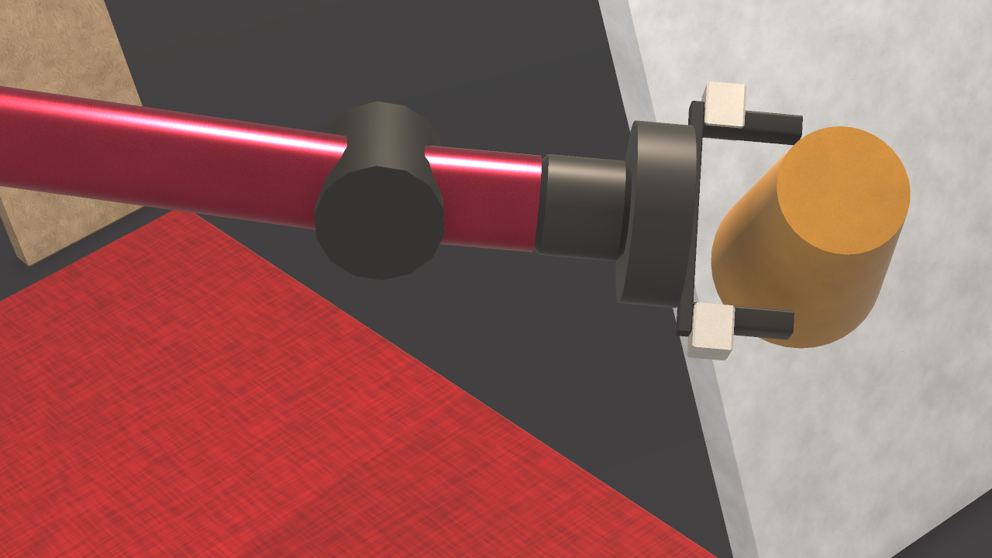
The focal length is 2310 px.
Let me know how far beyond the cup at (815, 235) the spot at pixel (204, 77) sits along the viewing direction. [millimeters] Digits only.

3408

Let me know how far beyond the spot at pixel (84, 114) the spot at pixel (93, 435) sits along the viewing direction. [millimeters] Digits only.

697

Let me know how far beyond the spot at pixel (147, 173) the spot at pixel (718, 364) sits along the viewing direction. [millimeters] Digits only.

1481

Please tell me the depth of the spot at pixel (860, 295) as seen from the camera. [millimeters] Digits only.

1029

What's the depth of the spot at pixel (710, 114) in this frame in millimeters? Digits only.

1036

Work out how far the spot at pixel (147, 173) is from the cup at (815, 235). [millimeters] Digits only.

286

